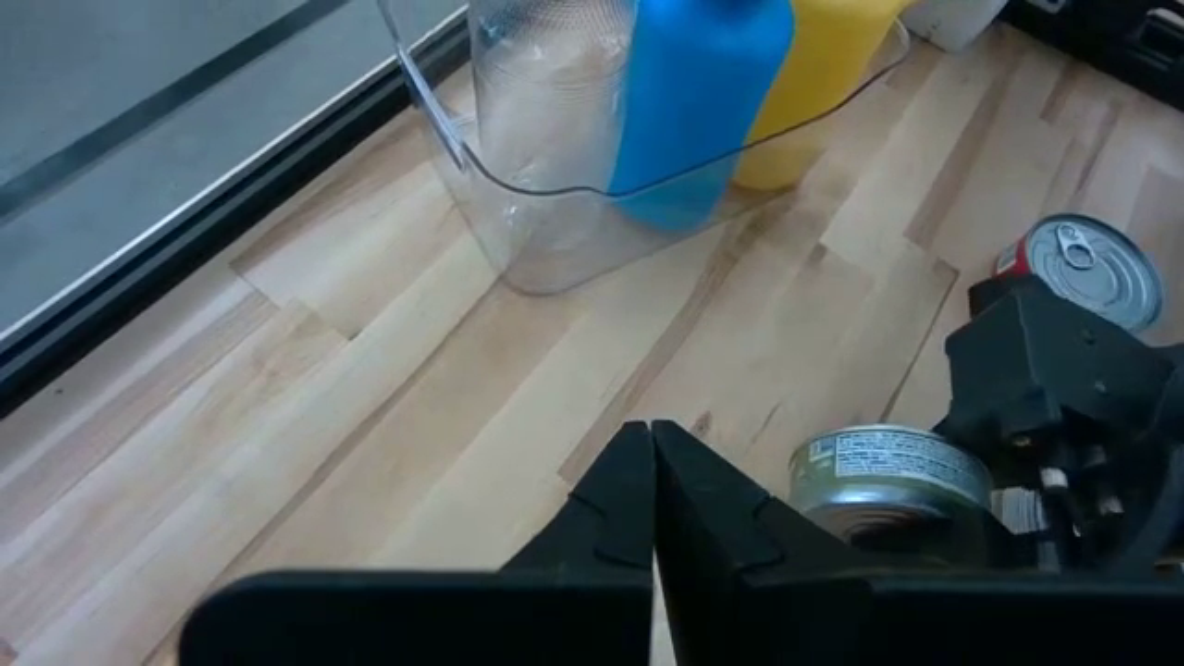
Q: What would the can at [881, 478] measure tip to tip in millimetres?
A: 75
Q: Which is closer to the camera if you compare the can at [881, 478] and the yellow bottle at [844, 26]?
A: can
Q: Confirm or deny: the can at [881, 478] is wider than 17 millimetres. Write 1 for yes and 0 for no.
A: 1
